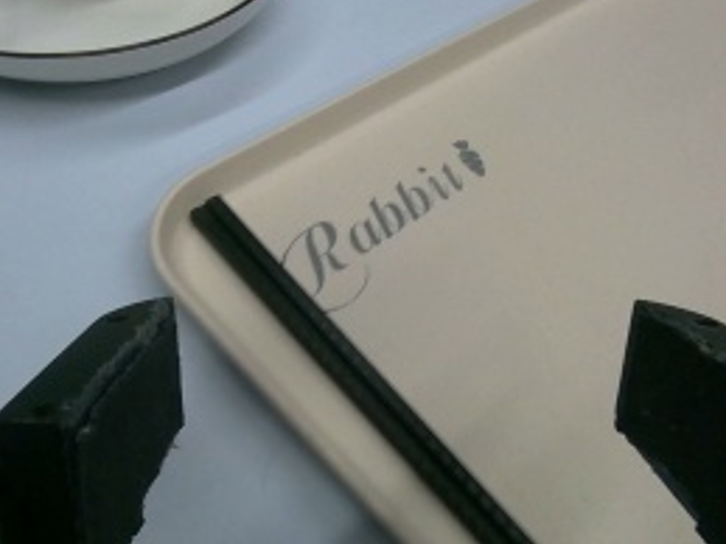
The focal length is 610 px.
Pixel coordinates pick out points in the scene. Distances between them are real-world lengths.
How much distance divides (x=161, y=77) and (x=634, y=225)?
20.2cm

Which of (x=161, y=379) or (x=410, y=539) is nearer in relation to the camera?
(x=161, y=379)

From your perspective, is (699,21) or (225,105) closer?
(225,105)

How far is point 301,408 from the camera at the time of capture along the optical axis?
0.173 metres

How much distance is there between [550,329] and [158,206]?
0.135 m

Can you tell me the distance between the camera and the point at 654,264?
22.0cm

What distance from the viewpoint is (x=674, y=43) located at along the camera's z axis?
0.315 m

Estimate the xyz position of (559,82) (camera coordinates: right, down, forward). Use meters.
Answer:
(0.090, -0.086, 0.284)

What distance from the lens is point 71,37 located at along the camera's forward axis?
0.258 m

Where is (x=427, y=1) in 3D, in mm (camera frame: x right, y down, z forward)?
(34, -142, 325)

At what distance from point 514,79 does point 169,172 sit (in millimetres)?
159

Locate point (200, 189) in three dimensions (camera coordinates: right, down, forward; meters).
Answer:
(-0.057, -0.029, 0.213)

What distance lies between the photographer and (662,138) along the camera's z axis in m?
0.265

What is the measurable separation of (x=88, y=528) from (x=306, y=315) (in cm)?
12.8

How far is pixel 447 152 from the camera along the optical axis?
0.809 feet

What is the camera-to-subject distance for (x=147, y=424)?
81 mm

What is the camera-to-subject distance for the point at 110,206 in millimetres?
216

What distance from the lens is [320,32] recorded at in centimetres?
29.4

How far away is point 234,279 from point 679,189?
7.04 inches

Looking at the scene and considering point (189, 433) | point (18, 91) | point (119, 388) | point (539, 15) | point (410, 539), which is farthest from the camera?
point (539, 15)

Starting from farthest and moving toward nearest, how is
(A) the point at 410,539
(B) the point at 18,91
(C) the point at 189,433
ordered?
(B) the point at 18,91, (C) the point at 189,433, (A) the point at 410,539

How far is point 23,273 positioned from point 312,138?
4.49 inches

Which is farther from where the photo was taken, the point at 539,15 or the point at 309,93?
the point at 539,15
